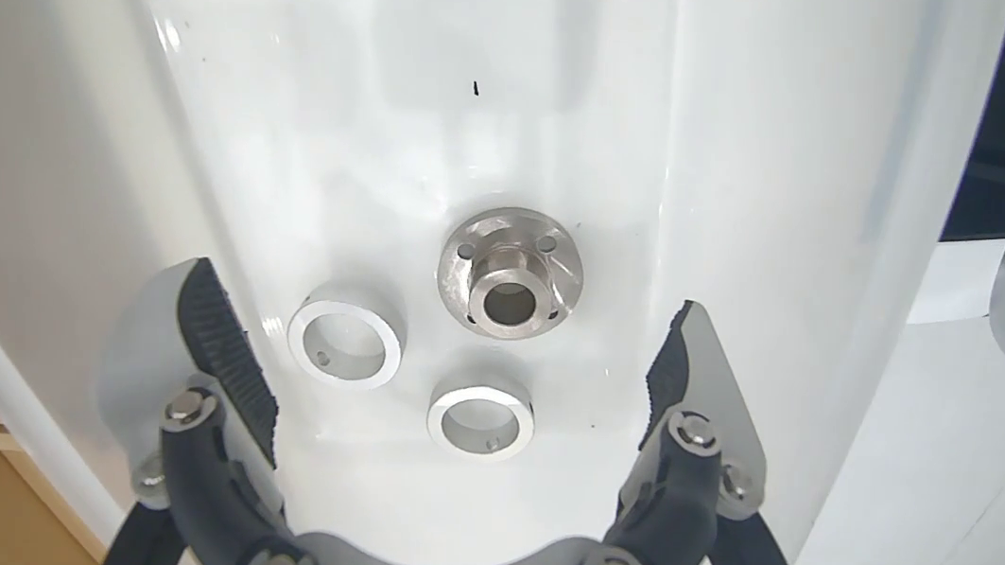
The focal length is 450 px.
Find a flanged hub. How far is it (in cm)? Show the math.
Position in the image: (511, 287)
Edge pixels: (438, 273), (581, 273)
Apparent span = 581 - 438 = 143 px
Actual span ~ 5.5 cm
Distance from the camera = focal length * actual span / apparent span = 450 * 5.5 / 143 = 17.3 cm
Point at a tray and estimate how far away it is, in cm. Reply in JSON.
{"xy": [234, 59], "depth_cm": 15.3}
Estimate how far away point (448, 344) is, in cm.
20.5
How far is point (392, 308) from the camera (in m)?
0.197
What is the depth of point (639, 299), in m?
0.185
